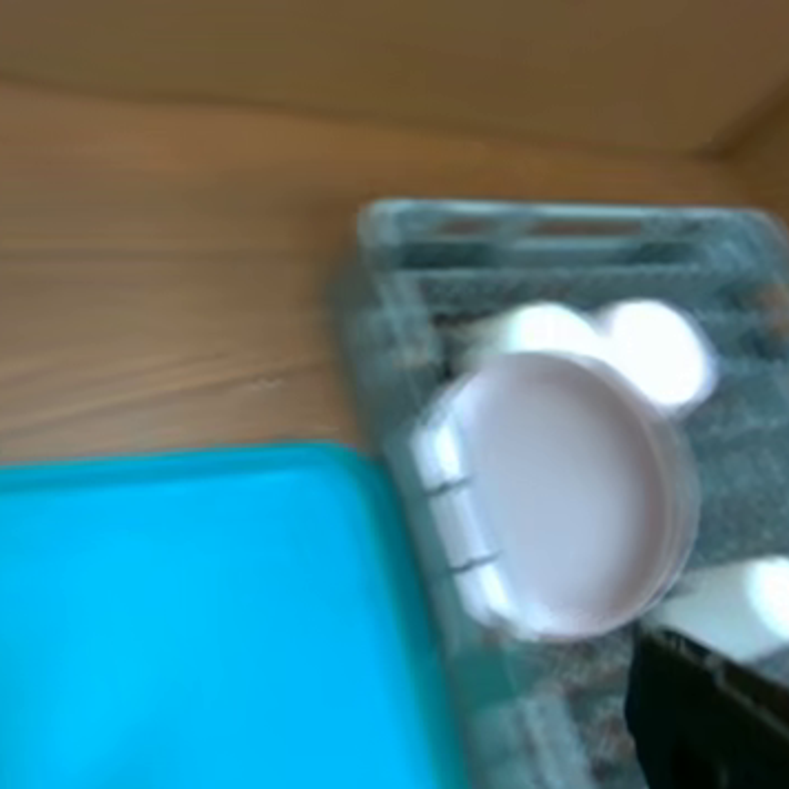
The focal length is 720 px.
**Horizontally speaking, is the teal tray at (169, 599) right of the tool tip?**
No

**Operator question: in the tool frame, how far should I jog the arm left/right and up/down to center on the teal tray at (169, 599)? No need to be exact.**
3 inches left, 10 inches down

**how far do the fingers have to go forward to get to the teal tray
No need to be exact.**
11 inches

